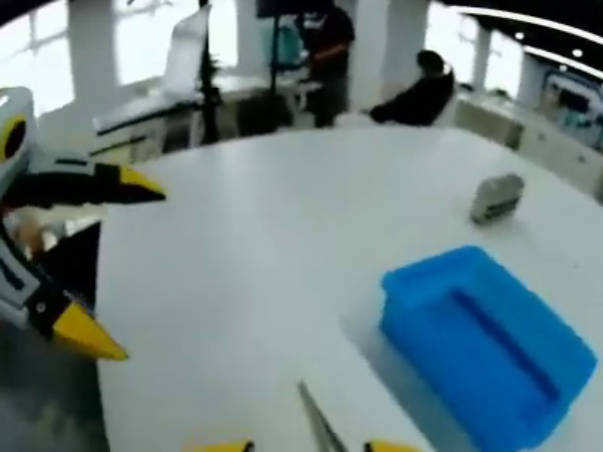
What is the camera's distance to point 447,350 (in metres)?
0.179

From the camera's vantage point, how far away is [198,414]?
185 mm

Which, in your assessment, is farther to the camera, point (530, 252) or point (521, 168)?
point (521, 168)

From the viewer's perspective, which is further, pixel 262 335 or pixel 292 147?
pixel 292 147

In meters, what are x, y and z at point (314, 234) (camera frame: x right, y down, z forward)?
(0.016, 0.010, 0.385)

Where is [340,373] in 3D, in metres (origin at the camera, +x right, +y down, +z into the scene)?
(0.029, 0.110, 0.217)

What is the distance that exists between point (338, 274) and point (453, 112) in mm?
3118

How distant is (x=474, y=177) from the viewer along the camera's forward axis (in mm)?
603

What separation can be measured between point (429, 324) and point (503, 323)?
113 millimetres

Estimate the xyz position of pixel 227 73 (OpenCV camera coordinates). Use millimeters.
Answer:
(-989, -2122, 3880)

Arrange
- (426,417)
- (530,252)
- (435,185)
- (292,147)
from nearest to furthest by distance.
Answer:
1. (426,417)
2. (530,252)
3. (435,185)
4. (292,147)

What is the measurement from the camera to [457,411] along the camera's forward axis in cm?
17.5

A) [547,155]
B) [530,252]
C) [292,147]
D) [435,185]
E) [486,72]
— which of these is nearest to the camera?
[530,252]

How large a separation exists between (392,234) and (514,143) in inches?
141.45

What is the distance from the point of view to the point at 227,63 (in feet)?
12.479

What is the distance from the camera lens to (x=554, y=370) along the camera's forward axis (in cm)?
18.6

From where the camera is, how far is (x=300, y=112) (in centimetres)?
231.5

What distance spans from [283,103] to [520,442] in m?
2.261

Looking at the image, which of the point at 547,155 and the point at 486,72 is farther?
the point at 486,72

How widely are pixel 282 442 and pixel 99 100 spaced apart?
15.383ft

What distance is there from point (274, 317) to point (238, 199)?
0.802 ft

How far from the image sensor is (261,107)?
257.6cm

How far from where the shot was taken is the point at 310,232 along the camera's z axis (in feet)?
1.272
